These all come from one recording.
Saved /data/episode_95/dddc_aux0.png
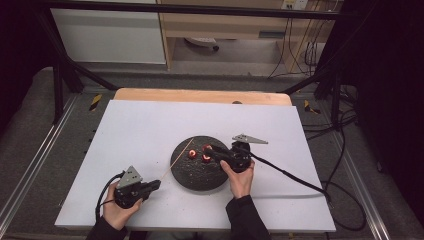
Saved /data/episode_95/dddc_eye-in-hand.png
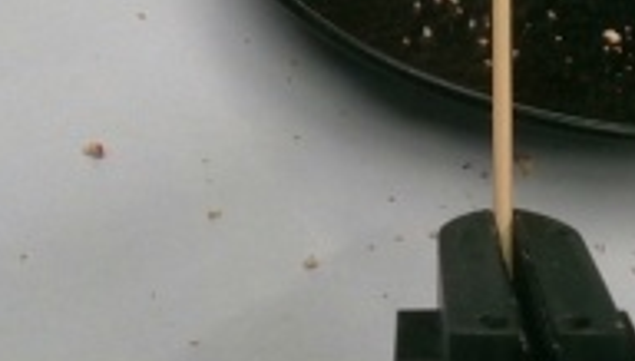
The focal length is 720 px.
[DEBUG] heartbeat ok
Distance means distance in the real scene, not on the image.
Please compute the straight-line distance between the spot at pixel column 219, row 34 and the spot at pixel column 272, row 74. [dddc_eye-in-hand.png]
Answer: Around 2.0 cm
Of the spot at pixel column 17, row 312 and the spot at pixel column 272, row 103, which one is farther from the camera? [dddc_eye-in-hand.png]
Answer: The spot at pixel column 272, row 103
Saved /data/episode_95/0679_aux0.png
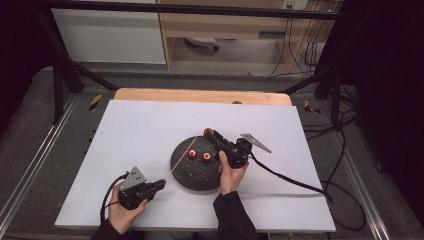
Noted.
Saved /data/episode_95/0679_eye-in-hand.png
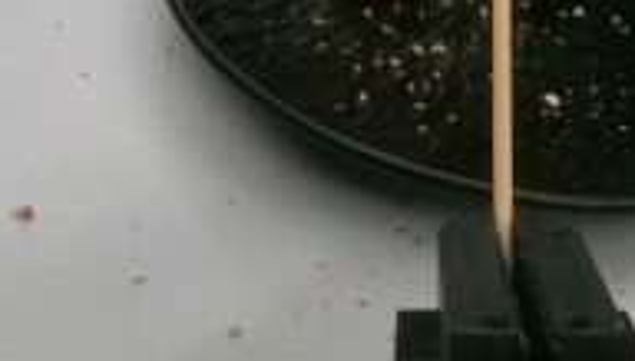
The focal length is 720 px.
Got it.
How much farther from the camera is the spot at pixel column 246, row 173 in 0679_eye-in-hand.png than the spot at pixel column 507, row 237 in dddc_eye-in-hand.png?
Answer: 8.4 cm
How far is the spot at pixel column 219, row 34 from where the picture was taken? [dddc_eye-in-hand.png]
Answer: Around 19.6 cm
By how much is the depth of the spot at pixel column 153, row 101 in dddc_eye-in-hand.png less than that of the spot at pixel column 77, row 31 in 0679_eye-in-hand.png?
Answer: 3.5 cm
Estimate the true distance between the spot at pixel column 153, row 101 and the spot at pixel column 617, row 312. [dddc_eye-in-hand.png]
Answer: Around 13.2 cm
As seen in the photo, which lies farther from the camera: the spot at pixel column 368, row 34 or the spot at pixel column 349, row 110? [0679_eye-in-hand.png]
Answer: The spot at pixel column 368, row 34
